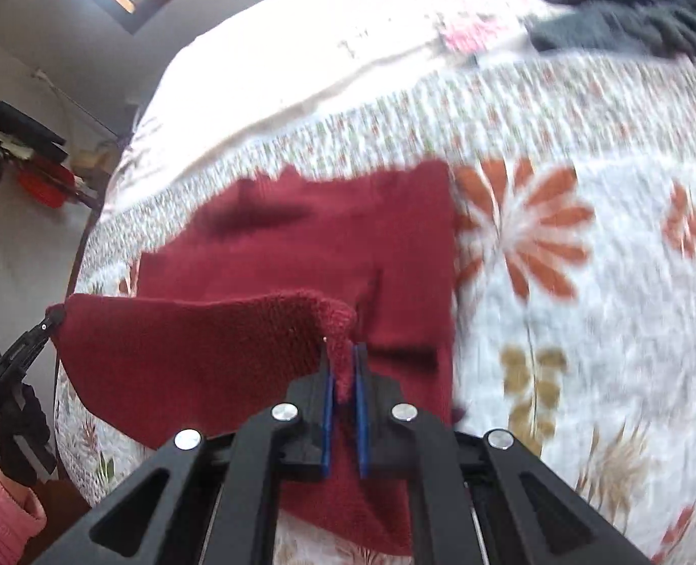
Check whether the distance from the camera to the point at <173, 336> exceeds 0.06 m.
Yep
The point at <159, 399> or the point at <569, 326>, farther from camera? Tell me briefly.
I'd go with the point at <569, 326>.
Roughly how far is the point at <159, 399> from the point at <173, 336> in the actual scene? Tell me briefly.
They're about 0.043 m apart.
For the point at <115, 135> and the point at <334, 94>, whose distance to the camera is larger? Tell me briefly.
The point at <115, 135> is further.
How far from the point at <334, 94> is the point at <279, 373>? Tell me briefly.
About 0.454 m.
